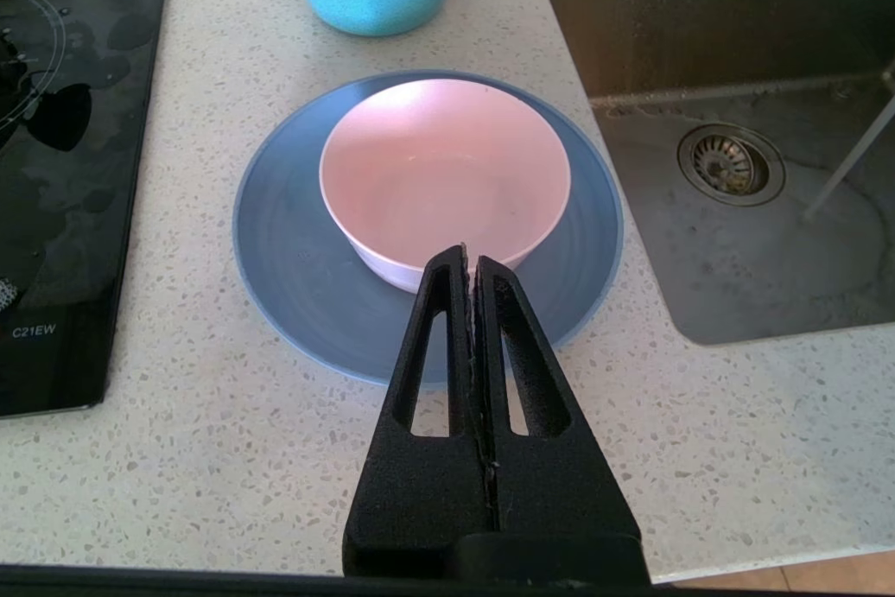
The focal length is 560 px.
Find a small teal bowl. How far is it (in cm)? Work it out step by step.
Position in the image: (376, 6)
Edges: (311, 5), (441, 5)
Apparent size = 441 − 311 = 130 px
True size ≈ 8.5 cm
Depth = focal length × true size ÷ apparent size = 560 × 8.5 ÷ 130 = 36.6 cm
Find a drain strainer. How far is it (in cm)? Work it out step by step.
Position in the image: (729, 159)
Edges: (678, 151), (784, 178)
Apparent size = √((784 − 678)² + (178 − 151)²) = 109 px
True size ≈ 11.2 cm
Depth = focal length × true size ÷ apparent size = 560 × 11.2 ÷ 109 = 57.5 cm
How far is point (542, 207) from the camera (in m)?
0.262
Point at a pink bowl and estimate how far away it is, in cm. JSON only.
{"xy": [445, 163], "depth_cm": 30.8}
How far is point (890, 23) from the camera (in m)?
0.593
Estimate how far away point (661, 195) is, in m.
0.580
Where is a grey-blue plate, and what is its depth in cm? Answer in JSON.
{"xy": [329, 304], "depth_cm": 26.1}
